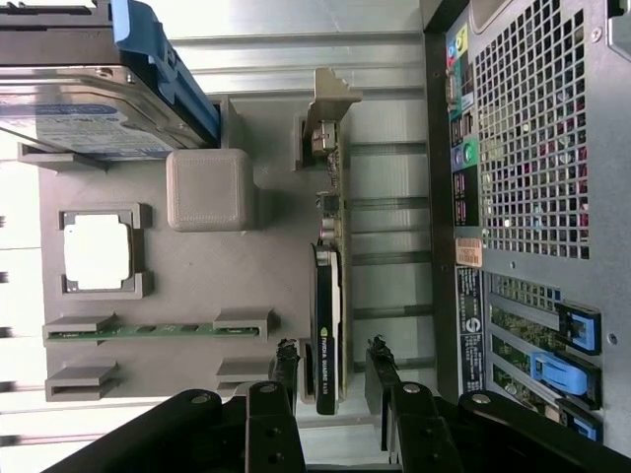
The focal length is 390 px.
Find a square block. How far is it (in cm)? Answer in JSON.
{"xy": [211, 189], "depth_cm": 13.4}
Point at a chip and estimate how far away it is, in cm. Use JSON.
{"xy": [97, 251], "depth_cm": 25.5}
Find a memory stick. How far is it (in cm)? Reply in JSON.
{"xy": [149, 329], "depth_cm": 25.9}
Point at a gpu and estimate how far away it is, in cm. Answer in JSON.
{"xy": [325, 296], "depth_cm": 20.1}
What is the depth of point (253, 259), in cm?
27.6
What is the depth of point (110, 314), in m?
0.27
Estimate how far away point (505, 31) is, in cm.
19.0
